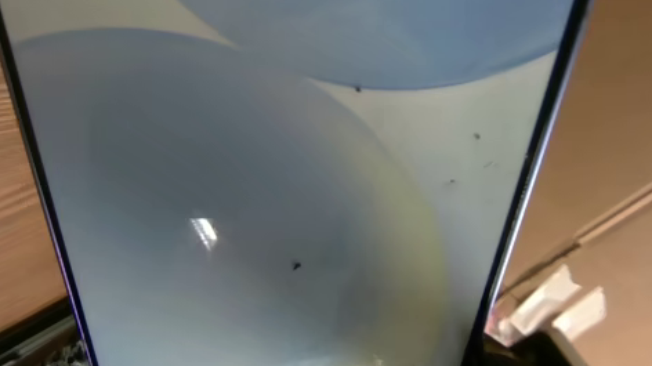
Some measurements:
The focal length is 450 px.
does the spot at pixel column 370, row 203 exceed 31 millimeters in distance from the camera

yes

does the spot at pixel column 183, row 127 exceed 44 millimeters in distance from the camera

yes

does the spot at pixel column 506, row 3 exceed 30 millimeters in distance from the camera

yes

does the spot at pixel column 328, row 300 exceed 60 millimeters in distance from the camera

yes

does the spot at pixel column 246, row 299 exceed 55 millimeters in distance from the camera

yes

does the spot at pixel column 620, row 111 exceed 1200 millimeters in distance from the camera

no

